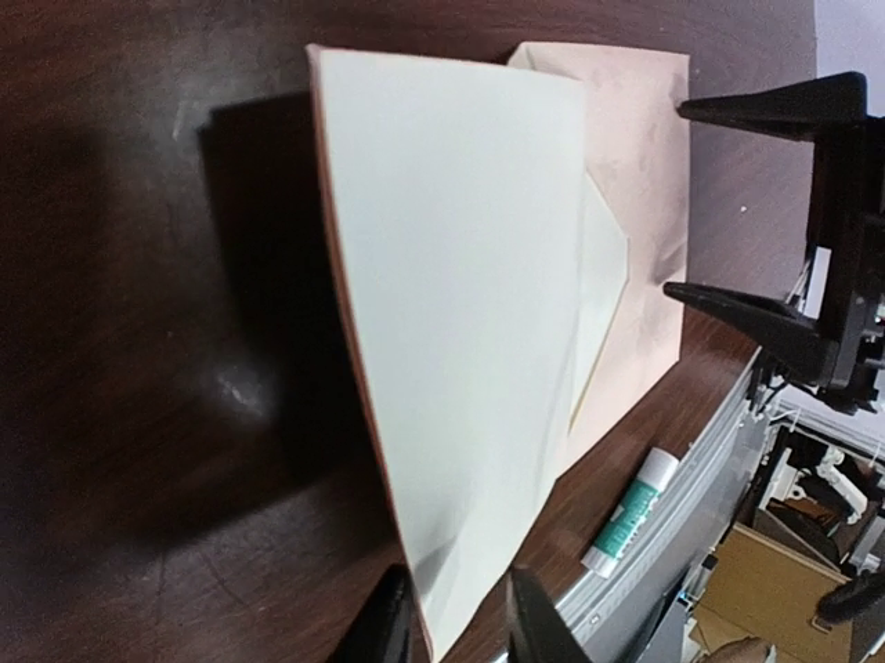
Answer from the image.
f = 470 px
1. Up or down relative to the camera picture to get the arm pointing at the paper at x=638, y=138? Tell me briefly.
Should be up.
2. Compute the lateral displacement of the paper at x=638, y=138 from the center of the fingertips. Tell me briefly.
Something like 6.7 centimetres to the right.
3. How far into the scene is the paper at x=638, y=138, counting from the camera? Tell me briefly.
15.4 centimetres from the camera.
